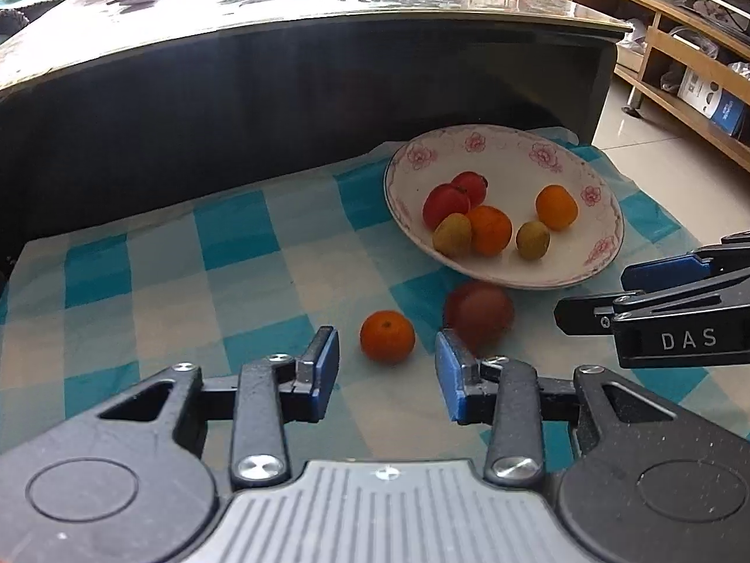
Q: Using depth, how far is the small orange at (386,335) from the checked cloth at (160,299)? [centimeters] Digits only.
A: 15.3
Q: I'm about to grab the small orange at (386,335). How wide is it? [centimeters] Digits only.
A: 3.2
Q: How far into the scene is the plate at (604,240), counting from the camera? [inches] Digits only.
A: 11.4
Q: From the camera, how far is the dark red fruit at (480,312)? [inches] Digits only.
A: 9.2
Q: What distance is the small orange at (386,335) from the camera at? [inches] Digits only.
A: 9.2
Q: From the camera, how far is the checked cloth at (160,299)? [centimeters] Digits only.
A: 26.0
